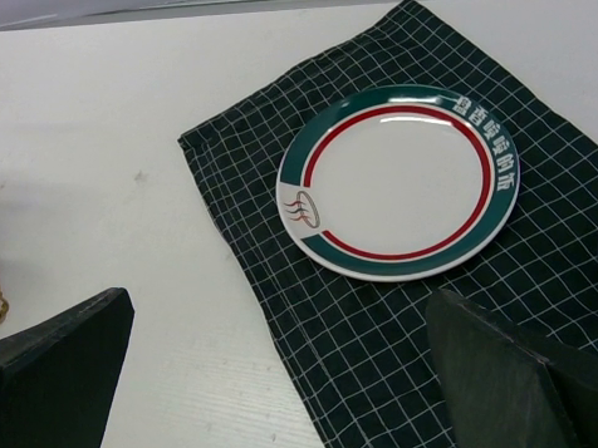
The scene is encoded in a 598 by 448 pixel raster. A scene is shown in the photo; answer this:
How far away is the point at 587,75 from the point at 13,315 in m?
0.581

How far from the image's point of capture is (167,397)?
39.0 cm

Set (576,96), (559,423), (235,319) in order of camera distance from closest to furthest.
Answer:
(559,423) < (235,319) < (576,96)

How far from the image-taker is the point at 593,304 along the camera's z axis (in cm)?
35.0

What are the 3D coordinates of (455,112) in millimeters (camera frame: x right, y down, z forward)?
(138, -99, 445)

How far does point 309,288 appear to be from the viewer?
406 millimetres

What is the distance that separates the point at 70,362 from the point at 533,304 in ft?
1.087

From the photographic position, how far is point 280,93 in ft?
1.732

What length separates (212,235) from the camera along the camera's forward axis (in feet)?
1.509

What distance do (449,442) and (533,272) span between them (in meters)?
0.135

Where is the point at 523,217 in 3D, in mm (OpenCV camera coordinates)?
(173, -5, 389)

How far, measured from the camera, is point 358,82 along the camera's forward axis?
50.9 cm

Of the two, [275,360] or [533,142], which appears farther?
[533,142]

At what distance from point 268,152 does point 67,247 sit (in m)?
0.229

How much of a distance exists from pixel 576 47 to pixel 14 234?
23.56 inches

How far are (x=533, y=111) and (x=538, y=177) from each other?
2.55 inches

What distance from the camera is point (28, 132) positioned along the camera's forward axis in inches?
24.09

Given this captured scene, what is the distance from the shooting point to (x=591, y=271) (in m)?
0.363

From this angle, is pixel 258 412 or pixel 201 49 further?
pixel 201 49

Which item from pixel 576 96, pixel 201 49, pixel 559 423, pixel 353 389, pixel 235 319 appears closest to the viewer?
pixel 559 423

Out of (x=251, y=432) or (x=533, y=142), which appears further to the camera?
(x=533, y=142)

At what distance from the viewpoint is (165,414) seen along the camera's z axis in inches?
15.10

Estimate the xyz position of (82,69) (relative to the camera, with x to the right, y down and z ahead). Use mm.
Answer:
(-291, -208, 650)
